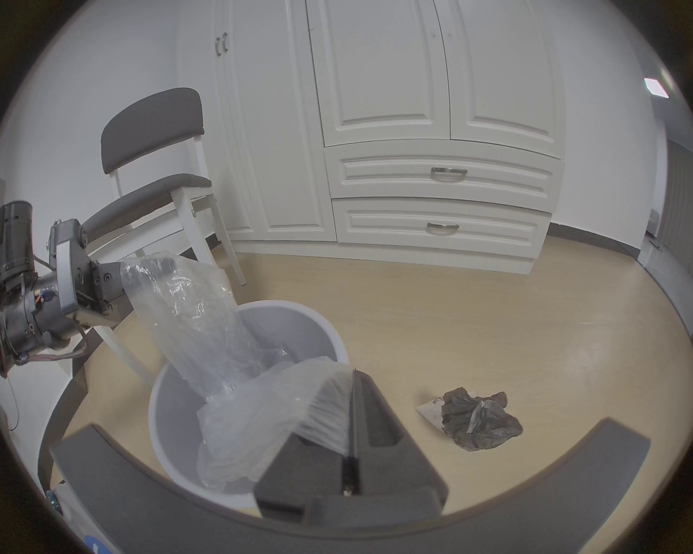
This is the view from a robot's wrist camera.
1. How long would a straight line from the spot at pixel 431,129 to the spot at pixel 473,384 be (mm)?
665 millimeters
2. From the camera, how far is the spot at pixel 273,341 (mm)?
261 millimeters
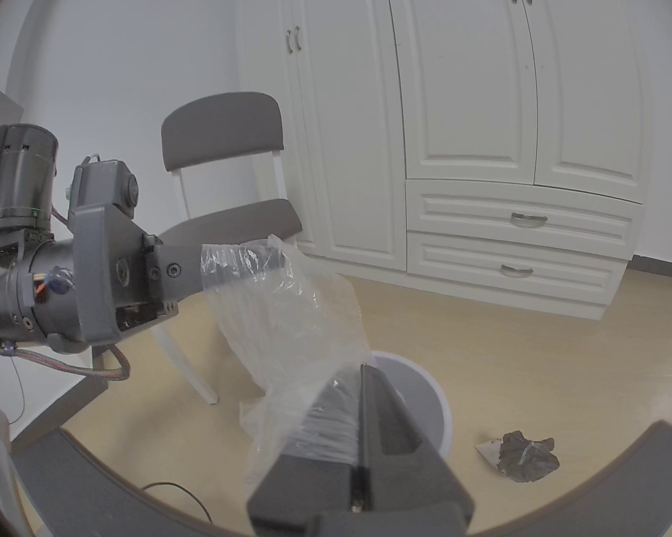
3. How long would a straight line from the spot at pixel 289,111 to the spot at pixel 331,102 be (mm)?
212 millimeters
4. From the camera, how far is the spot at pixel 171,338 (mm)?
425 millimeters
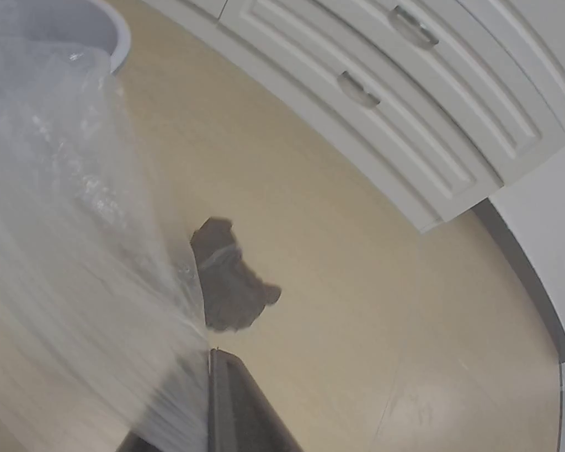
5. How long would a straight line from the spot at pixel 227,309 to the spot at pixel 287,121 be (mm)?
580 millimeters
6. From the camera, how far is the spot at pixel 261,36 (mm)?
635 millimeters
